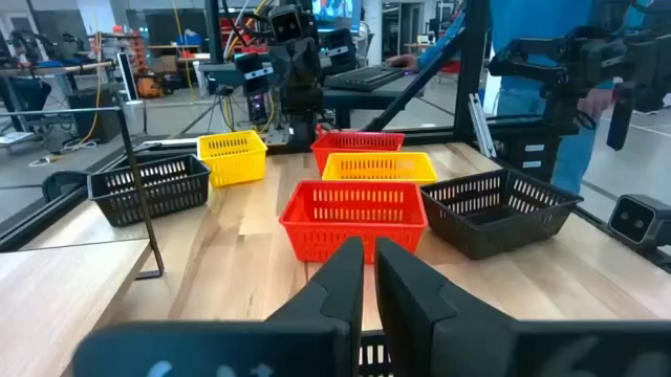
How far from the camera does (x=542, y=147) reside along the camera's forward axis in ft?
2.821

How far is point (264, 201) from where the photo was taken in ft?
1.834

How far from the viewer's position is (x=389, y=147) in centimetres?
70.8

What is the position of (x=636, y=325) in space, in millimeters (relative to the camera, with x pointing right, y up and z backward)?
(31, -14, -35)

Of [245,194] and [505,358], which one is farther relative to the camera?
[245,194]

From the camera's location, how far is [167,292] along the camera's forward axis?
0.383 metres

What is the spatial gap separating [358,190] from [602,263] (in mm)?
313

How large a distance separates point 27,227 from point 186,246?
9.08 inches

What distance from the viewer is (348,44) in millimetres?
540

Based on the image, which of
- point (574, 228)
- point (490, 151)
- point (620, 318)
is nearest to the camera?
point (620, 318)

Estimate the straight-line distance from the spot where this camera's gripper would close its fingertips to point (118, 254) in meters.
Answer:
0.349

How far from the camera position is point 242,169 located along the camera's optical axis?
621 millimetres

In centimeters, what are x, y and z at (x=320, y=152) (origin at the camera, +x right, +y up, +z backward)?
(-3.5, 7.8, -65.3)

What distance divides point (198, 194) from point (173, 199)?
3.8cm

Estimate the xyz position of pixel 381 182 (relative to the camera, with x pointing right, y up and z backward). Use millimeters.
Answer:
(57, 14, -458)

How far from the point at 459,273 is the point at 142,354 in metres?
0.408

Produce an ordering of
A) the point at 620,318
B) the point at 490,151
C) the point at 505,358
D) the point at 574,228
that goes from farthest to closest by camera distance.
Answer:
the point at 490,151, the point at 574,228, the point at 620,318, the point at 505,358

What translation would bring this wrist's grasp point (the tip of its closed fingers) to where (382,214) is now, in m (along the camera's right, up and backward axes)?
(0.051, -0.011, -0.364)

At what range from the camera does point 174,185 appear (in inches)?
20.18

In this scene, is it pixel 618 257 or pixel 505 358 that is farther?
pixel 618 257

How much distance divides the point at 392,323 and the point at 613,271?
0.448 m

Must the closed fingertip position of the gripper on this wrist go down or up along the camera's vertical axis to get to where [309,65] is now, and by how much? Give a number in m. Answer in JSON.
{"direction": "up", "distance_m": 0.217}

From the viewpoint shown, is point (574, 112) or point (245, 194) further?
point (574, 112)

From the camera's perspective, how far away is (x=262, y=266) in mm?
417

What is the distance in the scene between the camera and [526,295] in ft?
1.208

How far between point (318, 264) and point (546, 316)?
9.91 inches

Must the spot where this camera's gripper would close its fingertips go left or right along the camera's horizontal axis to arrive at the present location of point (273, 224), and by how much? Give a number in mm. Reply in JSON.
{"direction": "left", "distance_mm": 105}
